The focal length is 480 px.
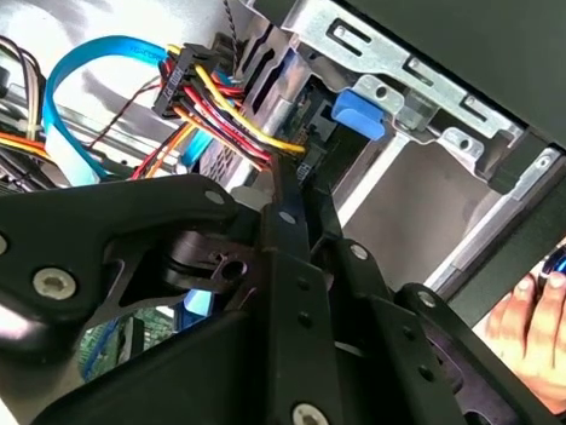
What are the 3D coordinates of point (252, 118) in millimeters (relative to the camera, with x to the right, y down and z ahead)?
(-12, -37, 187)

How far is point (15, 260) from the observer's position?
0.07m

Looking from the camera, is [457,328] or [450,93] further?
[450,93]

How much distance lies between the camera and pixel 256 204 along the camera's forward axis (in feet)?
0.42

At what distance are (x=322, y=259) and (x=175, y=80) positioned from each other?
0.07m

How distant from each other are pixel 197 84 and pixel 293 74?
37 millimetres

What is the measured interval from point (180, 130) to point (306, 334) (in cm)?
18.0

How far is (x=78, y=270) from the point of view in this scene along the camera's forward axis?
72 mm

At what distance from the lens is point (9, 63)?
0.28 meters

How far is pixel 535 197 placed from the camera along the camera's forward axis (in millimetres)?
165

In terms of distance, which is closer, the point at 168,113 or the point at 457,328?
the point at 457,328

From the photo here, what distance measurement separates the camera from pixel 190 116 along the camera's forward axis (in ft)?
0.50

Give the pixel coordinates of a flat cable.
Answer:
[109, 46]

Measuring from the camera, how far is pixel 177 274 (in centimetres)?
10.8

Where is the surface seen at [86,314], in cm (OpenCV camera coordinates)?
(-2.9, 1.5, 6.8)

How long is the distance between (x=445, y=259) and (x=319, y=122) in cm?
7.0

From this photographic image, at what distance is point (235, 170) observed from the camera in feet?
0.57

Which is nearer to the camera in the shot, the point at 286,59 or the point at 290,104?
the point at 290,104
